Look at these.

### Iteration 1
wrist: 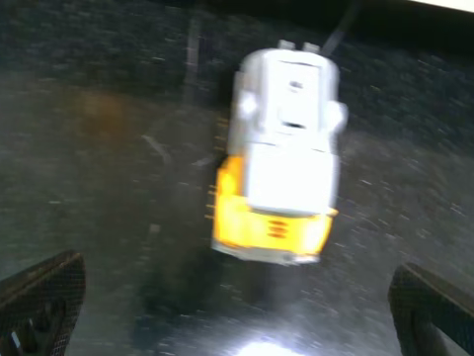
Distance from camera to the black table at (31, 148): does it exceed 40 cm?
no
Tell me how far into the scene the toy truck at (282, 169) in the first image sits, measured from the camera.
approx. 13.9 cm

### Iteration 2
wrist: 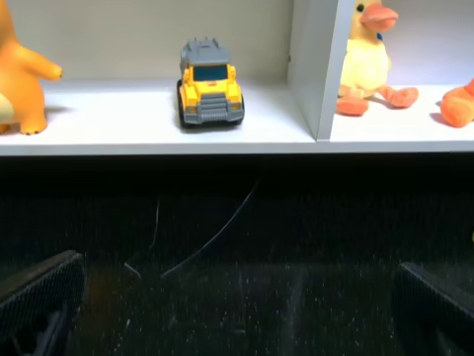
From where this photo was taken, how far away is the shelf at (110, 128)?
approx. 31.4 cm
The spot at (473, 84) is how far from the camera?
approx. 32.7 cm
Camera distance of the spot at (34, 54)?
approx. 28.7 cm
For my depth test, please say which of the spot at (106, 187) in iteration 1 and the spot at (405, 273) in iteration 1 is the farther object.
the spot at (106, 187) in iteration 1
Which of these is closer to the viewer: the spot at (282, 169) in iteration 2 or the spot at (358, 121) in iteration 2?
the spot at (358, 121) in iteration 2

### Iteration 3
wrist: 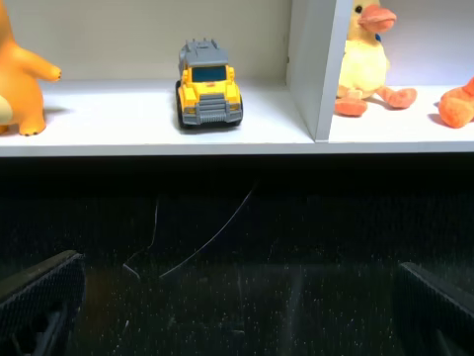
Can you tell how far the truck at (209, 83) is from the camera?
approx. 29.1 cm
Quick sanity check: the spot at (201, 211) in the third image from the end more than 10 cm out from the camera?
yes
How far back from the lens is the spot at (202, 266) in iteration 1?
approx. 18.9 cm

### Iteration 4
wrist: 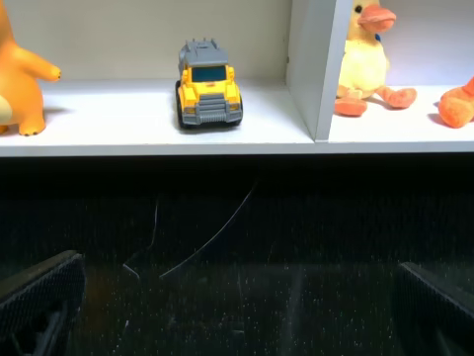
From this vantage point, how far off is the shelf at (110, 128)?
approx. 31.6 cm
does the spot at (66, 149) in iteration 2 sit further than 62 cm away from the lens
no

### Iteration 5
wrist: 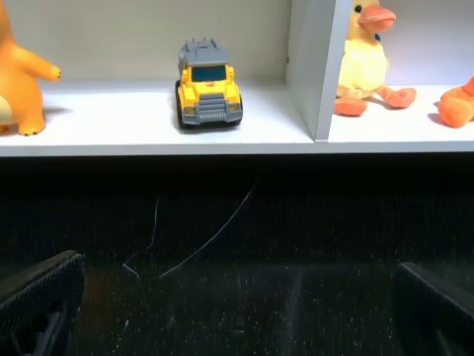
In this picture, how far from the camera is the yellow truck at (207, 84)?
approx. 29.0 cm
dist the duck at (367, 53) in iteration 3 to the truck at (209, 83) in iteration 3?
approx. 17.6 cm
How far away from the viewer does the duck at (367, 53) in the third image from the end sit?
approx. 34.4 cm
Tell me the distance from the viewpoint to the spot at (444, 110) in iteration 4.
approx. 31.6 cm
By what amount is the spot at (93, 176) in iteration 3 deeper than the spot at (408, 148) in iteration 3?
approx. 10.9 cm
